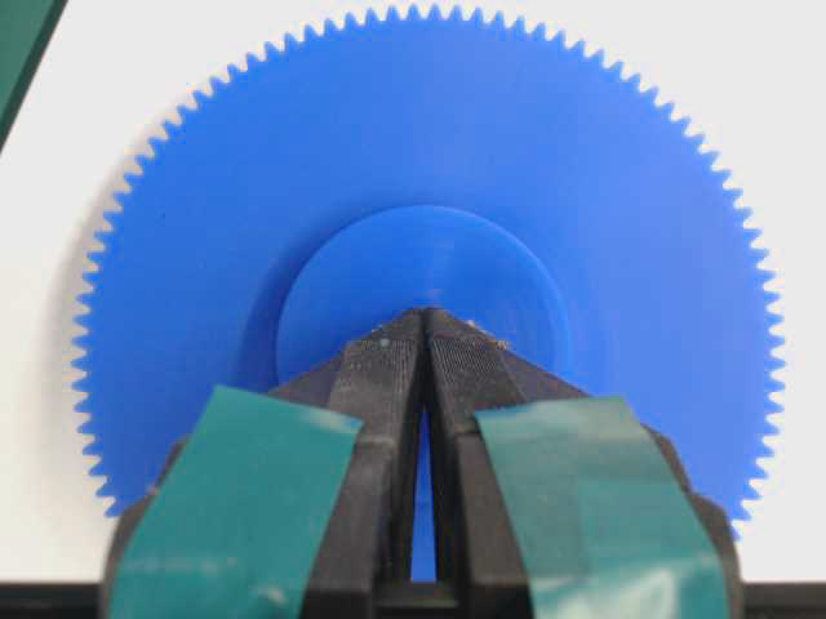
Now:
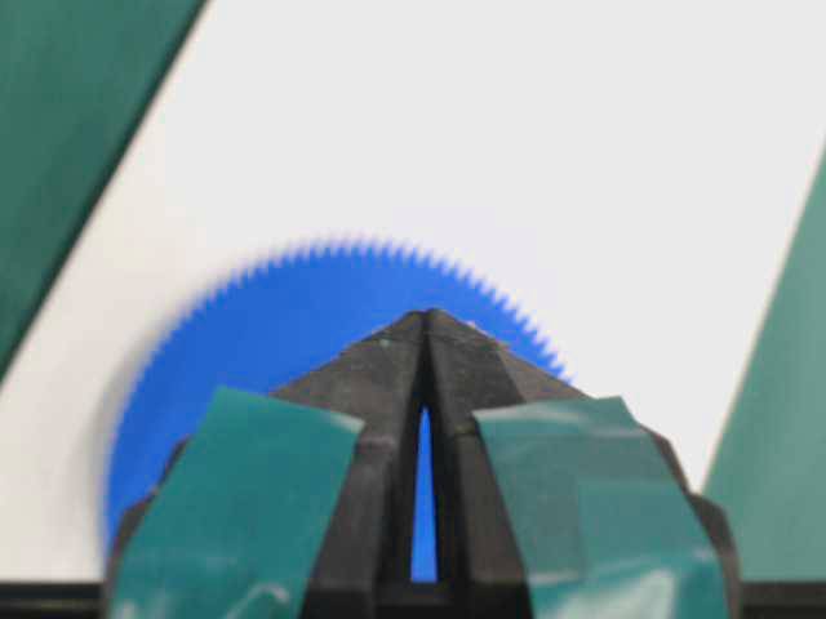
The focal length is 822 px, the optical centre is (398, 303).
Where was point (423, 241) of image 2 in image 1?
[504, 6]
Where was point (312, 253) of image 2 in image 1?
[332, 32]
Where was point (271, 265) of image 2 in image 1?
[270, 53]
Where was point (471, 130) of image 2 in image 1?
out of view
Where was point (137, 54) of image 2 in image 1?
out of view
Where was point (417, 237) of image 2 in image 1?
[494, 0]
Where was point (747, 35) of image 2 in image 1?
out of view
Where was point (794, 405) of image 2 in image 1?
out of view
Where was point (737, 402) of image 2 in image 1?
out of view
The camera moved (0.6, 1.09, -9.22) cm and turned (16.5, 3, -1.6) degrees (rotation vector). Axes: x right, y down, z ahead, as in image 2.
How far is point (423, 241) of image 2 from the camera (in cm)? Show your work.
Same point in image 1: (504, 6)
Lens distortion: small
With the camera's turn undone = (504, 6) rotated by (-16.5, -3, 1.6) degrees = (460, 258)
Shift in x = 460 − 423 = 37 px
Pixels from centre = 460 − 398 = 62 px
Depth = (focal length × move right − pixels from centre × move ahead) / shift = (822 × 0.6 − 62 × (-9.22)) / 37 = (493.2 − (-571.64)) / 37 = 1064.84 / 37 = 28.8 cm
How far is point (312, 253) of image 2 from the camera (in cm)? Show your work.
Same point in image 1: (332, 32)
Lens distortion: small
With the camera's turn undone = (332, 32) rotated by (-16.5, -3, 1.6) degrees = (297, 275)
Shift in y = 275 − 253 = 22 px
Pixels from centre = 275 − 303 = -28 px
Depth = (focal length × move down − pixels from centre × move ahead) / shift = (822 × 1.09 − (-28) × (-9.22)) / 22 = (895.98 − 258.16) / 22 = 637.82 / 22 = 29.0 cm
